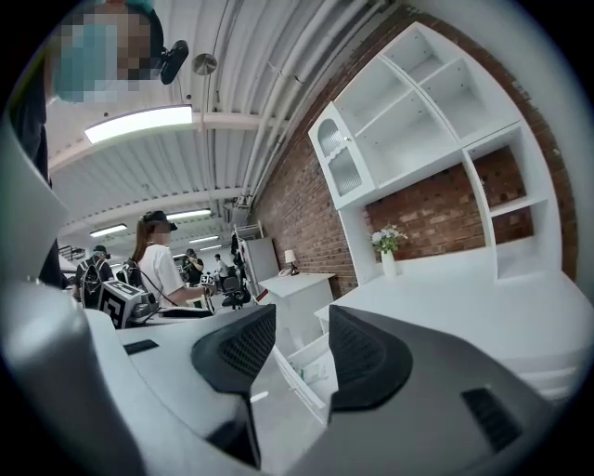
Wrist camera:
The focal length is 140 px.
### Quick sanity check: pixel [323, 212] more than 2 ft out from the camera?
Yes

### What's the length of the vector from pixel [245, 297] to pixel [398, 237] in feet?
About 9.6 ft.

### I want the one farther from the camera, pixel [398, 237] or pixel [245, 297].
Looks like pixel [245, 297].

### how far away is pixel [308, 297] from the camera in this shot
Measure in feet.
4.2 ft, roughly.

